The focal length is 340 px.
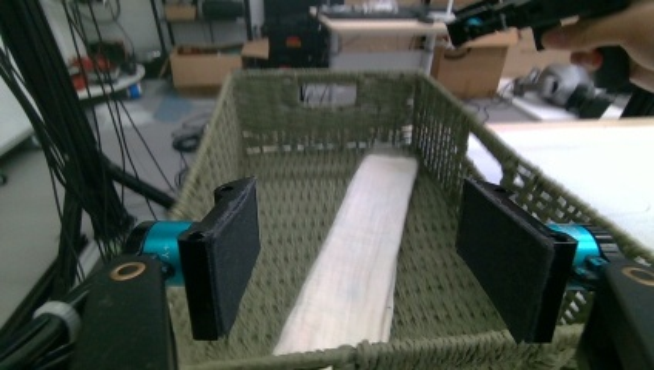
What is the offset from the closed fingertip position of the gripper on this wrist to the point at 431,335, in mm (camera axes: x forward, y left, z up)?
(148, -72, -110)

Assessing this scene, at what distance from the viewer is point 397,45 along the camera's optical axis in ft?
7.558

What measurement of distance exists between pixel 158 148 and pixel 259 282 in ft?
6.097

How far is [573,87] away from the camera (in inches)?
91.15

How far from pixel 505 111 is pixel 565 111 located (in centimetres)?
41.1

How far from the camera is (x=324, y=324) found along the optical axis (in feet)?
0.852

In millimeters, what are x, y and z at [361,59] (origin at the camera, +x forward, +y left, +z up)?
(1953, -201, 735)

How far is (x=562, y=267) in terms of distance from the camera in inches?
2.59

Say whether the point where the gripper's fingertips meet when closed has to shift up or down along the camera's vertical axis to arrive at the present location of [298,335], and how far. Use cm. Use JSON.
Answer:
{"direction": "down", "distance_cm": 10.6}

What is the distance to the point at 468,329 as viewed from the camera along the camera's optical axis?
0.266 metres

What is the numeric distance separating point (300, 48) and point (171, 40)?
1159 millimetres

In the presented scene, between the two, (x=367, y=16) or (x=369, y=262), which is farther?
(x=367, y=16)

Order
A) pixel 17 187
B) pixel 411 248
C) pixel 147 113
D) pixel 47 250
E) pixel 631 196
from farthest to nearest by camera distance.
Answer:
pixel 147 113 → pixel 17 187 → pixel 47 250 → pixel 631 196 → pixel 411 248

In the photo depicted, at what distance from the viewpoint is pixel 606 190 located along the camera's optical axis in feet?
1.453

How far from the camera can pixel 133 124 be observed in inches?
85.48

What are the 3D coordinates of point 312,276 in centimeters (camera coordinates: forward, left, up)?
(29.6, 1.3, -8.1)

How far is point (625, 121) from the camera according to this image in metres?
0.643

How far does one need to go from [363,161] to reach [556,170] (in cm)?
28.3

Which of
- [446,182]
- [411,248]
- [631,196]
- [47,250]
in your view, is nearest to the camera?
[411,248]

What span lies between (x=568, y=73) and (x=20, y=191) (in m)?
3.390

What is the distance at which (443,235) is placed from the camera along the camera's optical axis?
13.94 inches

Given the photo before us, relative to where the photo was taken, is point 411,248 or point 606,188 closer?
point 411,248

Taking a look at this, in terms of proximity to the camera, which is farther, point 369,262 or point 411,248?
point 411,248

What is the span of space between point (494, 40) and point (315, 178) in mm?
2421

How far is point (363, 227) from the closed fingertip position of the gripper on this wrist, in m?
0.240

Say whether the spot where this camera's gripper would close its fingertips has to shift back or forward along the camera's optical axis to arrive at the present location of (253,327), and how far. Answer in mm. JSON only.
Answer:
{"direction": "forward", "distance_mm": 152}

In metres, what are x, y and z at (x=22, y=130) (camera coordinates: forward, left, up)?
(1.777, 1.631, 0.294)
